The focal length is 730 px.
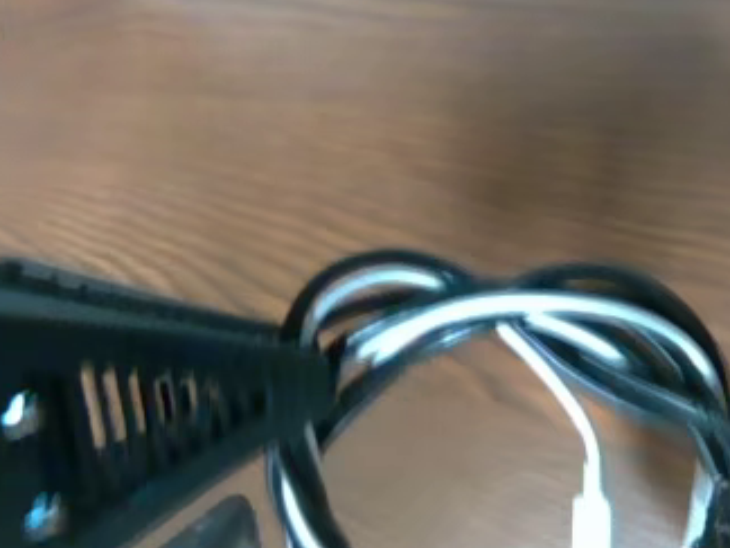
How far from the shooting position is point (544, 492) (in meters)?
0.298

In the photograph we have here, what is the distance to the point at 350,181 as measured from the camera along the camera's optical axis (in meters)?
0.423

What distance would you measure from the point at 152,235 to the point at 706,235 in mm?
387

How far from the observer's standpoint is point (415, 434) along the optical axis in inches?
13.74

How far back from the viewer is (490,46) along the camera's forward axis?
38.1 centimetres

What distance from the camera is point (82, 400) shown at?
0.144 meters

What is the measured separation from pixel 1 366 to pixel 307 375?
0.190 feet

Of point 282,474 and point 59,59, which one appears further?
point 59,59

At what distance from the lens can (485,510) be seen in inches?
12.36

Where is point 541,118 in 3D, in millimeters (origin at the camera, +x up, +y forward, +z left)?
(75, 348, -86)

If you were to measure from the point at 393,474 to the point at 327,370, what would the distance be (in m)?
0.196

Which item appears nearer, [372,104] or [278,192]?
[372,104]

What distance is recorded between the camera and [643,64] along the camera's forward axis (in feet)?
1.046

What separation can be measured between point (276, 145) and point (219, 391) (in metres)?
0.339

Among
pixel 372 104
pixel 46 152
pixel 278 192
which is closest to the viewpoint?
pixel 372 104

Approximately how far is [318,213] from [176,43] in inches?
9.38

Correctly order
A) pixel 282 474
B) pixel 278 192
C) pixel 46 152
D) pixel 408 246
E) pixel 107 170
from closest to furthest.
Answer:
1. pixel 282 474
2. pixel 408 246
3. pixel 278 192
4. pixel 107 170
5. pixel 46 152

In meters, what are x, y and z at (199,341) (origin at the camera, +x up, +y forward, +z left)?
(-0.014, 0.152, 0.033)

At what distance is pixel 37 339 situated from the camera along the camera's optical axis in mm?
139

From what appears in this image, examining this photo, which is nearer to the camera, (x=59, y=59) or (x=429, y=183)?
(x=429, y=183)

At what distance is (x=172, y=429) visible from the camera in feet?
0.495

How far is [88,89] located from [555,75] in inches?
17.92

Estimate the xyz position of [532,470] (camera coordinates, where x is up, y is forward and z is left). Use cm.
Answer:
(-8.4, 30.4, -7.2)
